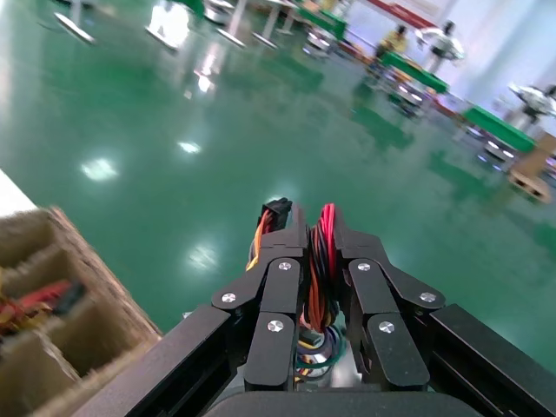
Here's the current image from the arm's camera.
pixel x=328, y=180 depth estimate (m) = 2.64
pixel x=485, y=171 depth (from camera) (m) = 4.02
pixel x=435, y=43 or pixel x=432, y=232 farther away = pixel x=435, y=43
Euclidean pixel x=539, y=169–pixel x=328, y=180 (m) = 3.07
